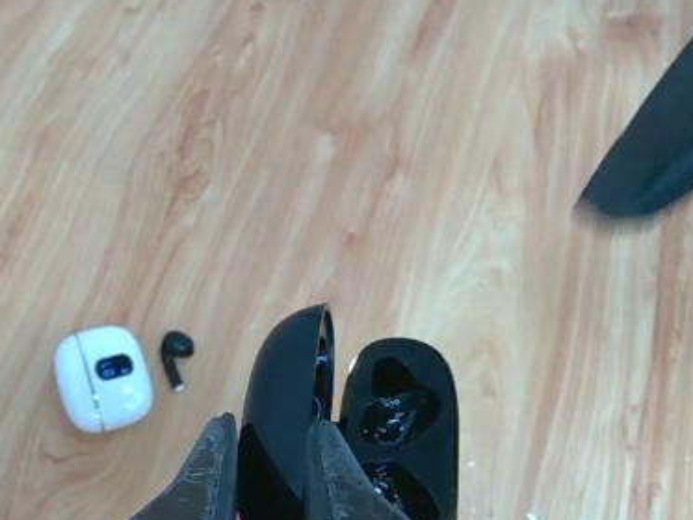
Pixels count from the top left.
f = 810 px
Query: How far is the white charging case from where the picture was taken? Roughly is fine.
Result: 16 in.
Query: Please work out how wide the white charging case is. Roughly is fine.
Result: 2 in.
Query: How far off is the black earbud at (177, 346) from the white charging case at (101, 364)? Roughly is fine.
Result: 2 in.
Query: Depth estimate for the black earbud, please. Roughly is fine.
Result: 17 in.
